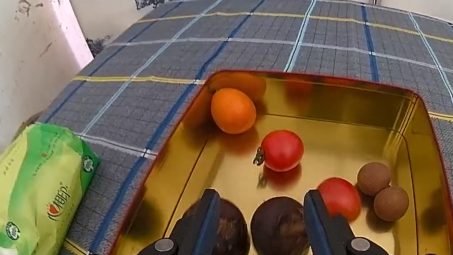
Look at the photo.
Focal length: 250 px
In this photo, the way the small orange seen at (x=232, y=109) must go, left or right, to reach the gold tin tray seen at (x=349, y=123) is right.
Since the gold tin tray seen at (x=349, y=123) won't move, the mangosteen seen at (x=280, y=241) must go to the right in the image to meet it.
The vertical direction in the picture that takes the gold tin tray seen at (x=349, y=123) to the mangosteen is down.
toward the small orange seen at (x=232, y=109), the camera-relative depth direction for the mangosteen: farther
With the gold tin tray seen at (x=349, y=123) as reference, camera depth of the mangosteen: closer.
